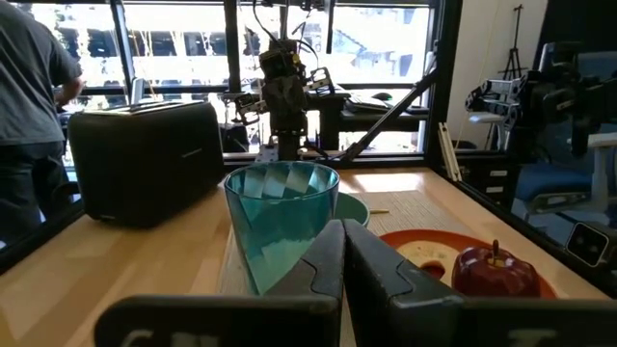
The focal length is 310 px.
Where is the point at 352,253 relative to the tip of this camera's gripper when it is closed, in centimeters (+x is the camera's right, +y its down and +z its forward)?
(0.1, 0.2, -2.5)

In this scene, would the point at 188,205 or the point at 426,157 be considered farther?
the point at 426,157

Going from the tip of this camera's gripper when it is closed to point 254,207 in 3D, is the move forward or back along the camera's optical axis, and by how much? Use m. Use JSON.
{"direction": "forward", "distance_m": 0.096}

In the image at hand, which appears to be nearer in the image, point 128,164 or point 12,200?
point 128,164

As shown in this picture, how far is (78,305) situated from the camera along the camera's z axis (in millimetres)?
332

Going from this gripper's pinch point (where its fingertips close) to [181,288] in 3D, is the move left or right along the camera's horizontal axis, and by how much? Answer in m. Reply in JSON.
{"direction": "left", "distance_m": 0.161}

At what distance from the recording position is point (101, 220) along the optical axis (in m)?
0.499

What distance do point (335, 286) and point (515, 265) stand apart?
25.9cm

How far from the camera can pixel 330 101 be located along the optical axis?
1.153m

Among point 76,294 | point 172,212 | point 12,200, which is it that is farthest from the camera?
point 12,200

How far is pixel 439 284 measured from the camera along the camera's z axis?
0.063 meters

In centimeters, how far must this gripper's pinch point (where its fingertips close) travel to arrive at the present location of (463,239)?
35.2

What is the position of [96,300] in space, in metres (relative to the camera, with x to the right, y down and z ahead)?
(-0.236, 0.136, 0.340)

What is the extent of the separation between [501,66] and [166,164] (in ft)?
12.283

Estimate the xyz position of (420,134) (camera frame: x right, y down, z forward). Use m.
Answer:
(0.289, -0.111, 0.821)

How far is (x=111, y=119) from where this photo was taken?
43.7 cm

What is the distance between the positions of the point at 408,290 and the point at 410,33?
13.826 feet

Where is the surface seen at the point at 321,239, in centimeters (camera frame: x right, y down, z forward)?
(0.3, 1.7, 8.6)

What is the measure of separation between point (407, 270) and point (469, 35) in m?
3.782

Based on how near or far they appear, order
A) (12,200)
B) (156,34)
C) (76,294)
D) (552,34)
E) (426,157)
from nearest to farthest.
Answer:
(76,294)
(426,157)
(12,200)
(552,34)
(156,34)

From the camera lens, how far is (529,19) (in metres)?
3.112

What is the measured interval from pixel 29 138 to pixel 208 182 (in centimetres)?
119.0

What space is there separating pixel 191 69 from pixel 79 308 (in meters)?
3.318

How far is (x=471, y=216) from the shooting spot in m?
0.538

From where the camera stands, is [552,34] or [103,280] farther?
[552,34]

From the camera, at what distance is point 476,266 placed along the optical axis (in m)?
0.265

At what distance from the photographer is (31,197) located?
54.13 inches
